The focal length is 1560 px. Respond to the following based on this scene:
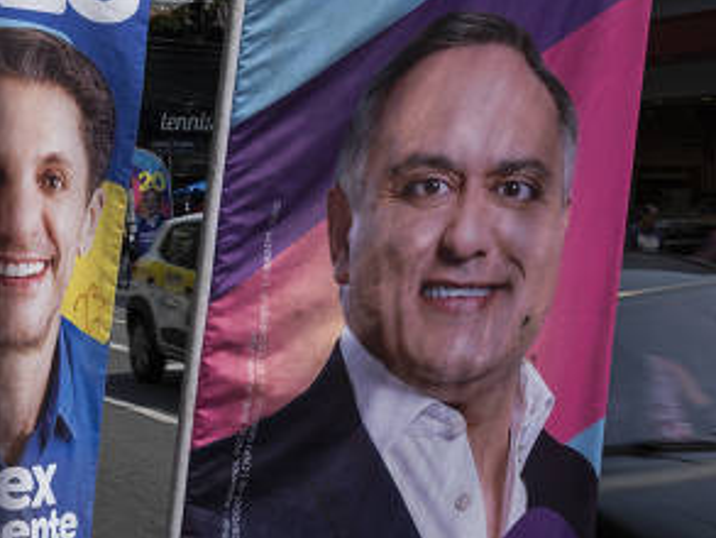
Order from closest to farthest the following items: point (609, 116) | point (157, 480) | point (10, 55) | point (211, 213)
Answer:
point (211, 213), point (609, 116), point (10, 55), point (157, 480)

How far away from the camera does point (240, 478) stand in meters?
2.39

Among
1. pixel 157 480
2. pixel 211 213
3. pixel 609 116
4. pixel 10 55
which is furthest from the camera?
pixel 157 480

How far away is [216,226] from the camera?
2.32 m

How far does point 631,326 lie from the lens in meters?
5.53

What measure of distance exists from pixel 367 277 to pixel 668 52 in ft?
85.4

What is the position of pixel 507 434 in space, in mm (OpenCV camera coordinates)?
(253, 281, 2691)

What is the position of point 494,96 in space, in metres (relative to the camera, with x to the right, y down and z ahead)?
(0.23, -0.29, 2.62)

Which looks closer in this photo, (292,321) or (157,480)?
(292,321)

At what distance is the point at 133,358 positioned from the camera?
15297 millimetres

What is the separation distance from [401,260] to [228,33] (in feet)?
1.57

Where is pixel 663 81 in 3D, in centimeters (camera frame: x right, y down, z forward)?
(564, -347, 2922)

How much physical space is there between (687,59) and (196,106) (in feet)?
86.9

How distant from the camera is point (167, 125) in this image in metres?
51.7

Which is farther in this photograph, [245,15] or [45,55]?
[45,55]

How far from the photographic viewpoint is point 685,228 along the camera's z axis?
2491 centimetres

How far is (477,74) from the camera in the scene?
8.52 feet

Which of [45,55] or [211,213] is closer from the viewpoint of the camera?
[211,213]

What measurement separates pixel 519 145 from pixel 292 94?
0.45 m

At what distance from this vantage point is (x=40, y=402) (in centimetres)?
411

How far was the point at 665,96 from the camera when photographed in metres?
29.2

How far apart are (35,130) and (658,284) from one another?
2743mm

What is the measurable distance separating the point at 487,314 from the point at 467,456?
0.24 meters
